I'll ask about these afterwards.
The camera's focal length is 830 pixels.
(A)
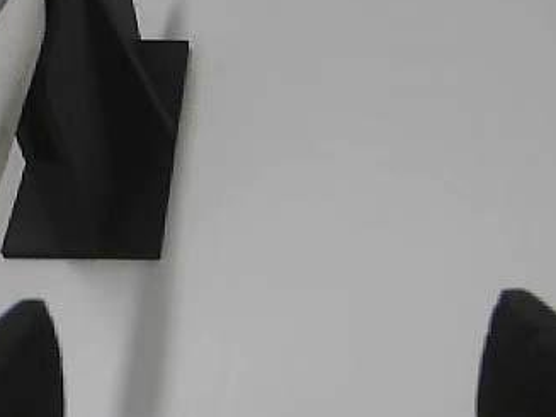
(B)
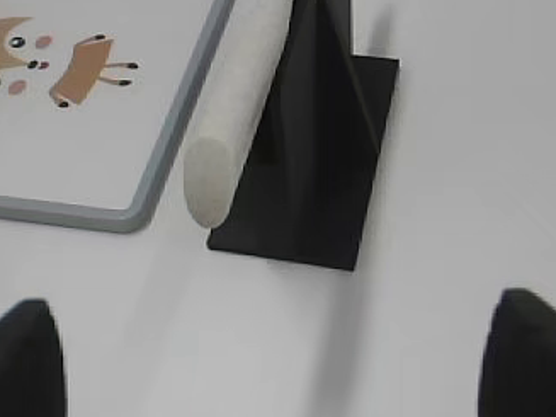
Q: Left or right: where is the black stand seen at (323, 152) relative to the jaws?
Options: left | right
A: right
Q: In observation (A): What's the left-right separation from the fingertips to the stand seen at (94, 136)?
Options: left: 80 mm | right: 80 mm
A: left: 80 mm
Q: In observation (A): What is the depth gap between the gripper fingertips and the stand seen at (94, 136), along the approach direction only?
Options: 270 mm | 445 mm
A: 270 mm
